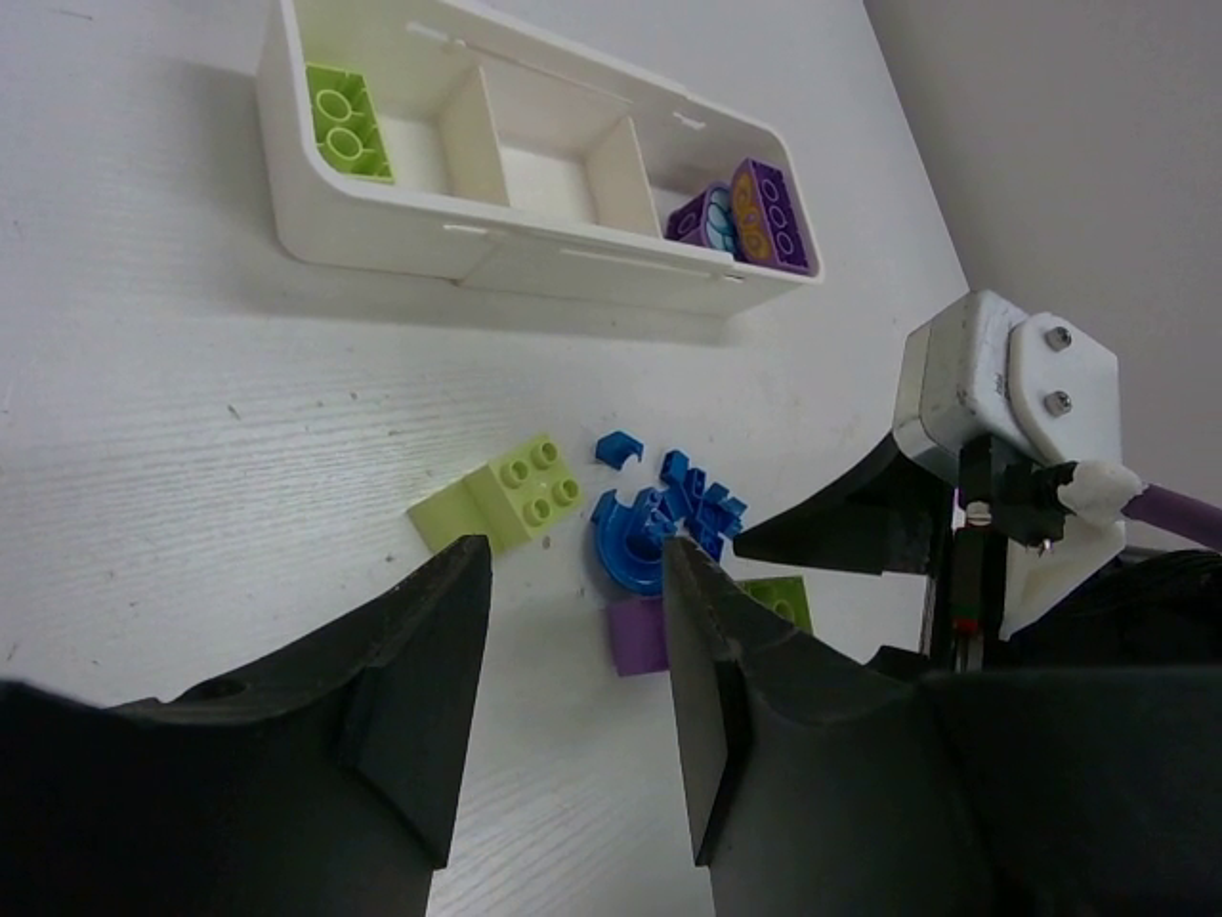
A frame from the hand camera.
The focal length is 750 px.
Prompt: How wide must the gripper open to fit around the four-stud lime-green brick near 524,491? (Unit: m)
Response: 0.031

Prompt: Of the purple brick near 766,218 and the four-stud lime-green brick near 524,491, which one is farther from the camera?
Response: purple brick

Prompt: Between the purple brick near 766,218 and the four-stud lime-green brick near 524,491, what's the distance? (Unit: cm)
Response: 21.9

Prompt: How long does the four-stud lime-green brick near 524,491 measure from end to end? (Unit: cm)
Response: 6.0

